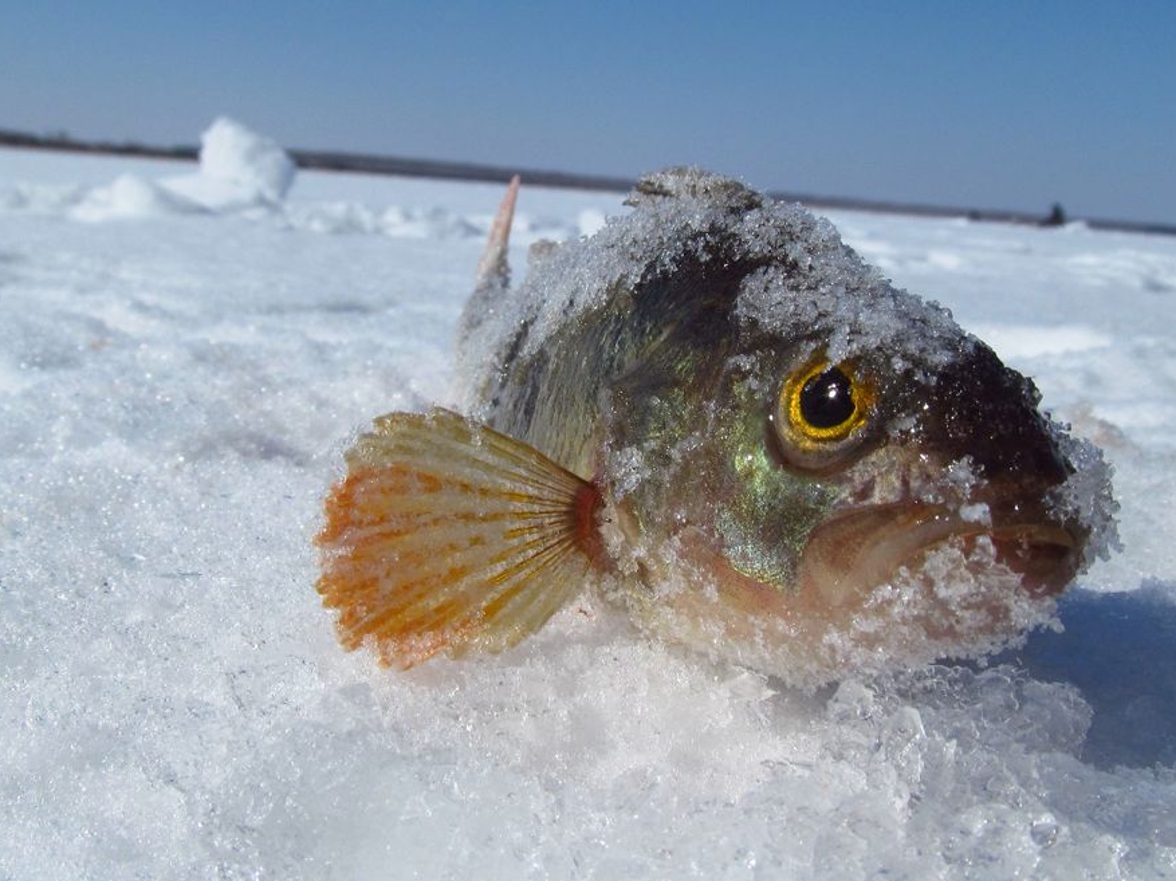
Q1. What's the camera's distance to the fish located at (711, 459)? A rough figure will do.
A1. 13 centimeters

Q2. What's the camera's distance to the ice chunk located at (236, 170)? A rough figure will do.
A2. 101 centimeters

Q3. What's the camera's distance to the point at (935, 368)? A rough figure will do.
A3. 12 centimeters

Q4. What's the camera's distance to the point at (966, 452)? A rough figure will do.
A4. 12 centimeters

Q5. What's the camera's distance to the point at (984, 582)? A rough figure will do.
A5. 12 centimeters

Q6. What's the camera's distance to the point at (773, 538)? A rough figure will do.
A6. 13 centimeters

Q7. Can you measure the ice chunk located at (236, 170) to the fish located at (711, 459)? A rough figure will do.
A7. 94 centimeters

